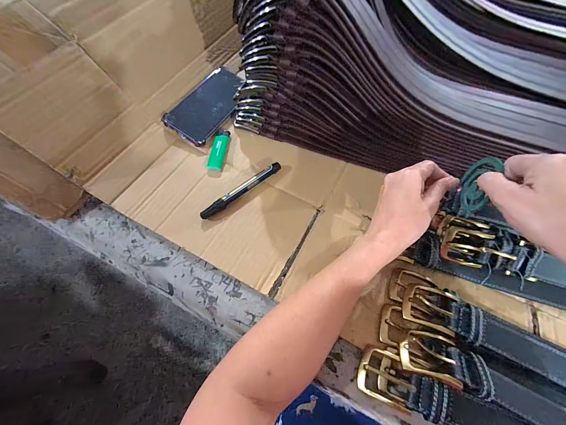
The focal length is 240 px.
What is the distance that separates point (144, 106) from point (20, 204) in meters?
0.214

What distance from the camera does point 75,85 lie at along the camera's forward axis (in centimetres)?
33.8

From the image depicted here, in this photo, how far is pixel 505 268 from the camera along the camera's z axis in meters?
0.306

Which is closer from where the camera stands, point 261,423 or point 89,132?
point 261,423

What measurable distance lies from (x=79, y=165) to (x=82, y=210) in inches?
2.54

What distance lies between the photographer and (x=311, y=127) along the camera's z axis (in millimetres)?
389

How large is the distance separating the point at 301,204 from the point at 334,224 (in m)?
0.058

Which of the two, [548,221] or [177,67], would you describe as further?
[177,67]

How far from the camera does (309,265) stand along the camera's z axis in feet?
1.052

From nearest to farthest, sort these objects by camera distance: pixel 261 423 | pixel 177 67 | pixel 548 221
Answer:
pixel 548 221, pixel 261 423, pixel 177 67

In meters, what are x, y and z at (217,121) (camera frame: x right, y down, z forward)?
(-0.113, -0.159, 0.427)

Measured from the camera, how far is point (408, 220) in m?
0.253

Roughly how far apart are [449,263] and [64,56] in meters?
0.585

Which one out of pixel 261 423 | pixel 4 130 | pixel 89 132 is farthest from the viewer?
pixel 89 132

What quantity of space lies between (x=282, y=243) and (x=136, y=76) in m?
0.352

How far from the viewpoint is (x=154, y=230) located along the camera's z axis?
34.0cm

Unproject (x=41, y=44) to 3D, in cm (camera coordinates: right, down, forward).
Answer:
(-33.5, -23.3, 34.1)

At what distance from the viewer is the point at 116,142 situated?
371mm

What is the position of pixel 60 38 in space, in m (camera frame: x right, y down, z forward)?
(-0.319, -0.248, 0.352)

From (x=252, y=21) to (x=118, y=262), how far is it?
1.174 ft

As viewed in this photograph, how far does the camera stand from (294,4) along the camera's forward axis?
0.279 m

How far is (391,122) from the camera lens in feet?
1.169

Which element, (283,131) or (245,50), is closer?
(245,50)
